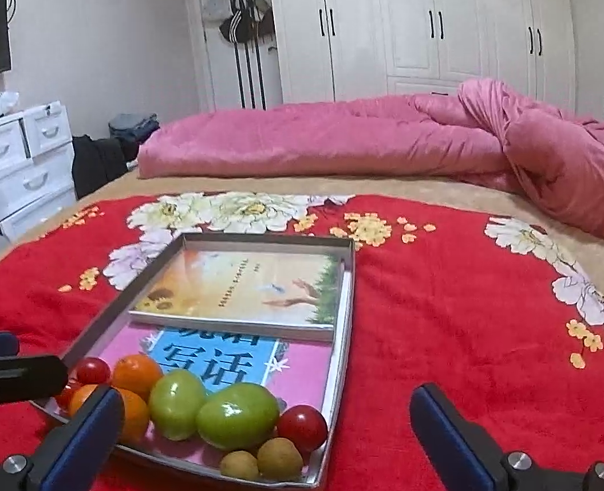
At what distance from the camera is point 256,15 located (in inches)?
109.86

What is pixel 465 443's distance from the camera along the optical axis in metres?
0.073

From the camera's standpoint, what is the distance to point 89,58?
1.806 metres

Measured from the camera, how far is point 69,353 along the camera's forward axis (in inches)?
9.53

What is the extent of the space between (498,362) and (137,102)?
111.74 inches

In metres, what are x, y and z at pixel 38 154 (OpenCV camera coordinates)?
(-1.141, -0.442, 1.196)

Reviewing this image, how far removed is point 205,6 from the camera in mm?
2793

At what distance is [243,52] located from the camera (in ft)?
9.915

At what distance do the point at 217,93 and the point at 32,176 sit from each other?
2434 millimetres

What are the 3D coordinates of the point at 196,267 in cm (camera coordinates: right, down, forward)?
(-12.5, 2.5, 40.5)

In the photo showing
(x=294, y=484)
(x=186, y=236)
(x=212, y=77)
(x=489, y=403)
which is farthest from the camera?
(x=212, y=77)

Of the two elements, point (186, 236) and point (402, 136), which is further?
point (402, 136)

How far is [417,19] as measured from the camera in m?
2.112

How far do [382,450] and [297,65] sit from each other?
2730 millimetres

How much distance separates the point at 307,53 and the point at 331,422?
2.716 meters

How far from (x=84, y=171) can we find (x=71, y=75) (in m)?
0.866

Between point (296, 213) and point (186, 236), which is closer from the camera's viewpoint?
point (186, 236)

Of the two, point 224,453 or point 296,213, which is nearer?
point 224,453

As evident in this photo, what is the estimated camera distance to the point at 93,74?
74.08 inches

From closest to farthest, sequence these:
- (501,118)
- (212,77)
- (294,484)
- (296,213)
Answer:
(294,484) < (296,213) < (501,118) < (212,77)

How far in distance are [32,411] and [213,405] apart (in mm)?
178

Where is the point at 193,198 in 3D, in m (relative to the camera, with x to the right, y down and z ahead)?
(-0.192, -0.087, 0.607)

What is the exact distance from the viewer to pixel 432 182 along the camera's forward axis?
0.715 meters
